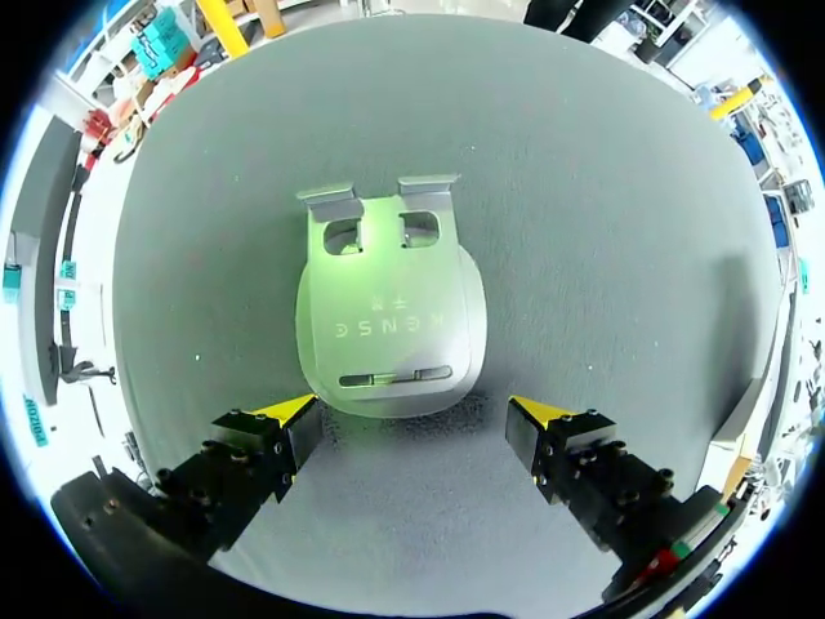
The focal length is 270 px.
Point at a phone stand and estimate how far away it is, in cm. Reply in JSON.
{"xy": [388, 317], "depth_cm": 9.7}
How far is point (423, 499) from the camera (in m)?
0.111
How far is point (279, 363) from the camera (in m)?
0.112
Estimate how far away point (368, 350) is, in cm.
9.6
